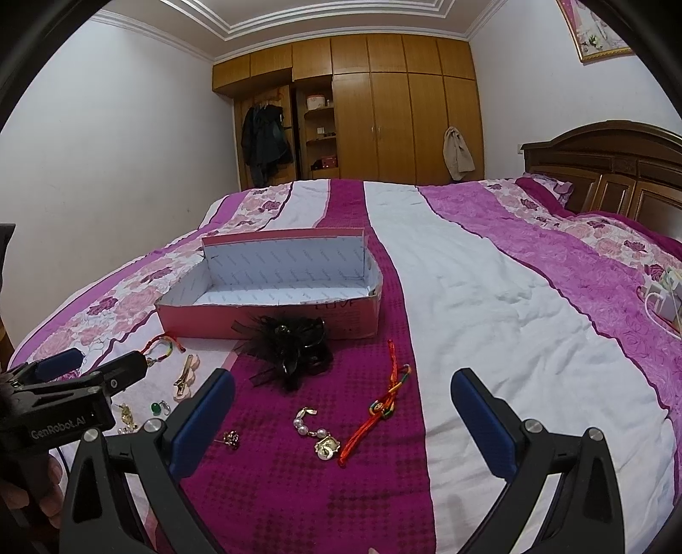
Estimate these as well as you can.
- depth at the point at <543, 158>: 1302 mm.
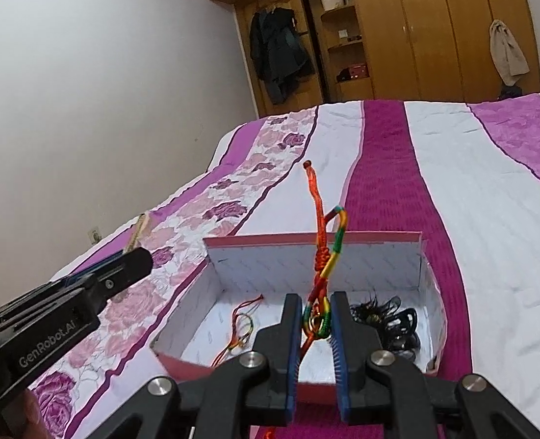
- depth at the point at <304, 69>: 2766 mm.
